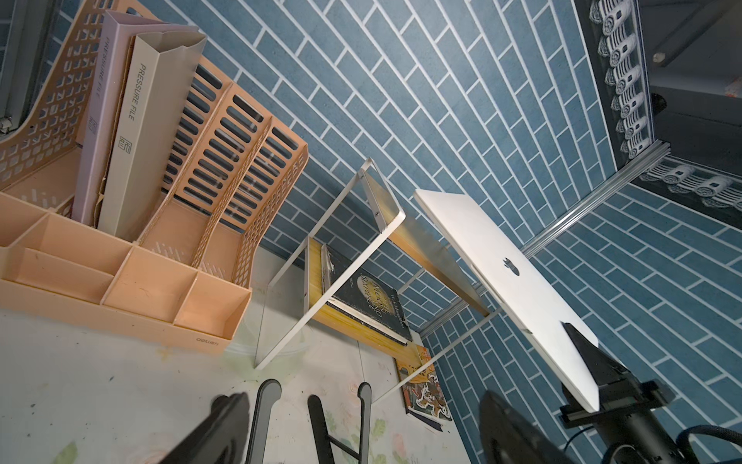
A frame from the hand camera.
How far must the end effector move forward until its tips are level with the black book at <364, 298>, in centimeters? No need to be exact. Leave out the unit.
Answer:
34
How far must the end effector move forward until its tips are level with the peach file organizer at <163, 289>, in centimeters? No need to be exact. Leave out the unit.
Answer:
25
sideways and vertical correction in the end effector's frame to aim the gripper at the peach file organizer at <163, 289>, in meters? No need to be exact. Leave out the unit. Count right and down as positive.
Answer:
(-0.29, 0.13)
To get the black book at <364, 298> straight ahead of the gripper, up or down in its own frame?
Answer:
down
